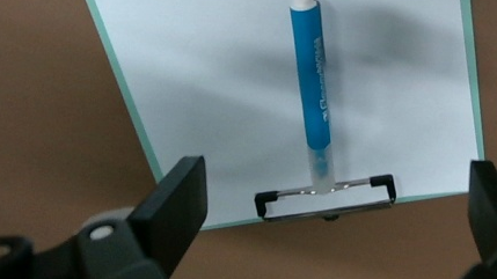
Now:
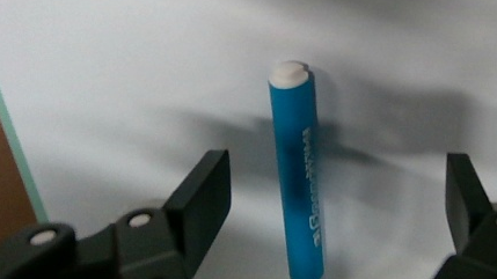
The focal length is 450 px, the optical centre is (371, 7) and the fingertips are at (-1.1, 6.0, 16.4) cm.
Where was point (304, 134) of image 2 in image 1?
[315, 42]
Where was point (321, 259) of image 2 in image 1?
[328, 131]
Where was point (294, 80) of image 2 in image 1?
[307, 5]
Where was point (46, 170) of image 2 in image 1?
[137, 78]
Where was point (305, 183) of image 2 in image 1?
[316, 77]
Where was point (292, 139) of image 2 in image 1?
[306, 47]
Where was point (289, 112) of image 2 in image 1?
[303, 28]
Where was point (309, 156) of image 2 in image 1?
[319, 58]
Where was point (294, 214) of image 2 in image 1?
[309, 99]
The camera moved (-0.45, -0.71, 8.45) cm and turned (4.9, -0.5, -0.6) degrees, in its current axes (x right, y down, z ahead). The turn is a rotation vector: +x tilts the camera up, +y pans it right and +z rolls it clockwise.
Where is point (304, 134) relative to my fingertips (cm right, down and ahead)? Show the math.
In image 1: (315, 42)
Lens distortion: small
Corrected for the turn = (315, 42) rotated by (-4.9, 0.5, 0.6) degrees = (318, 80)
Disparity in y = 80 - 134 = -54 px
Pixels from centre = 80 - 7 = 73 px
Depth = (focal length · move down - pixels from centre · move ahead) / disparity = (450 · (-0.71) - 73 · 8.45) / (-54) = (-319.5 - 616.85) / (-54) = -936.35 / (-54) = 17.3 cm
Right of the camera = (x - centre x) · depth / focal length = (304 - 371) · 17.3 / 450 = -2.6 cm
Down from the camera = (y - centre y) · depth / focal length = (134 - 7) · 17.3 / 450 = 4.9 cm
Offset = (right, down, depth) - fingertips = (-2.6, 4.9, 17.3) - (-1.1, 6.0, 16.4) = (-1.5, -1.1, 0.9) cm
Would the fingertips close on that exact spot? maybe
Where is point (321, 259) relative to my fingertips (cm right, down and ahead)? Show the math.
In image 1: (328, 131)
Lens distortion: small
Corrected for the turn = (328, 131) rotated by (-4.9, 0.5, 0.6) degrees = (329, 173)
Disparity in y = 173 - 259 = -86 px
Pixels from centre = 173 - 7 = 166 px
Depth = (focal length · move down - pixels from centre · move ahead) / disparity = (450 · (-0.71) - 166 · 8.45) / (-86) = (-319.5 - 1402.7) / (-86) = -1722.2 / (-86) = 20.0 cm
Right of the camera = (x - centre x) · depth / focal length = (321 - 371) · 20.0 / 450 = -2.2 cm
Down from the camera = (y - centre y) · depth / focal length = (259 - 7) · 20.0 / 450 = 11.2 cm
Offset = (right, down, depth) - fingertips = (-2.2, 11.2, 20.0) - (-1.1, 6.0, 16.4) = (-1.1, 5.2, 3.6) cm
Would the fingertips close on that exact spot? no
